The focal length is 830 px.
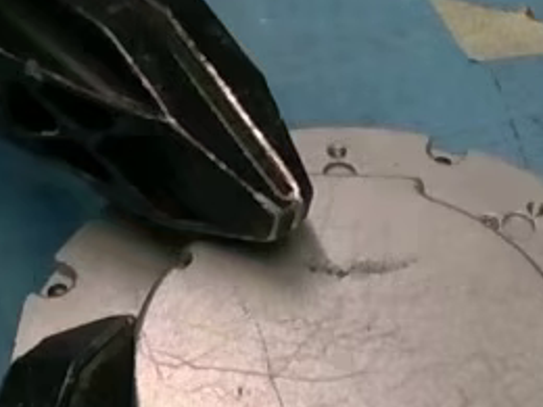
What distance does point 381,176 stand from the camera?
0.384 feet

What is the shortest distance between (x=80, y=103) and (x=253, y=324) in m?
0.04

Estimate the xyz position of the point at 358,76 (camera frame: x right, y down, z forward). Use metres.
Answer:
(0.020, -0.029, 0.197)

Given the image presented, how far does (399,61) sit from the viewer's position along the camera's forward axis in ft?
0.66

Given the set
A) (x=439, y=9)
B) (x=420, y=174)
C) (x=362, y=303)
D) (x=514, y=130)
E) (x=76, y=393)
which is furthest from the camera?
(x=439, y=9)

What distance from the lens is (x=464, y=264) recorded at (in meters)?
0.10

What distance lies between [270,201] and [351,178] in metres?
0.02

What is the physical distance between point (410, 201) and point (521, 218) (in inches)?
0.68

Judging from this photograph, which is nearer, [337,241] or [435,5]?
[337,241]

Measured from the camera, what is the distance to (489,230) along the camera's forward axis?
0.11 metres

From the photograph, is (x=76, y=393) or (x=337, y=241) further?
(x=337, y=241)

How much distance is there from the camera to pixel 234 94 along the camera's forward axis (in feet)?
0.34

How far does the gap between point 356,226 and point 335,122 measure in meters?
0.08

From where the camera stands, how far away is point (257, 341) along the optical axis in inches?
3.86

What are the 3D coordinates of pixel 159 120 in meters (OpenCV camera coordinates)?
(-0.013, -0.010, 0.098)

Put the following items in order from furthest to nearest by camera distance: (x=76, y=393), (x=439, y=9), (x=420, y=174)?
1. (x=439, y=9)
2. (x=420, y=174)
3. (x=76, y=393)

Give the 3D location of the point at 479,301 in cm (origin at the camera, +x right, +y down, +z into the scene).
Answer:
(2.5, 1.2, 10.1)

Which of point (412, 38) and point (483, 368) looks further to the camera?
point (412, 38)

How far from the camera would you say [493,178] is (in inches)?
4.84

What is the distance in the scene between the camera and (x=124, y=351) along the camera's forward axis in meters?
0.10

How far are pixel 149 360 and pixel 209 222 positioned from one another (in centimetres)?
1.9

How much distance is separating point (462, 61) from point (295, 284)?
114 millimetres

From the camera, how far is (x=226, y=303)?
0.335 feet
